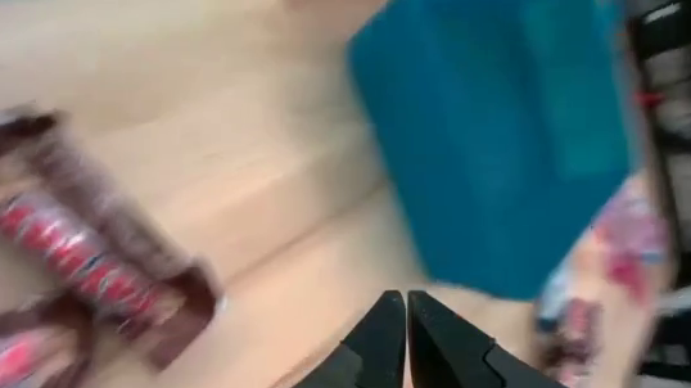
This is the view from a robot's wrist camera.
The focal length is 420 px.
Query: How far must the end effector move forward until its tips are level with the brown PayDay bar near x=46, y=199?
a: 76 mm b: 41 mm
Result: b
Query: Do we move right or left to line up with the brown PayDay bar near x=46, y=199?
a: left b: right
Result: a
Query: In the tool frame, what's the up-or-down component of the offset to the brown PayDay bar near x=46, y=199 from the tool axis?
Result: 18 mm up.
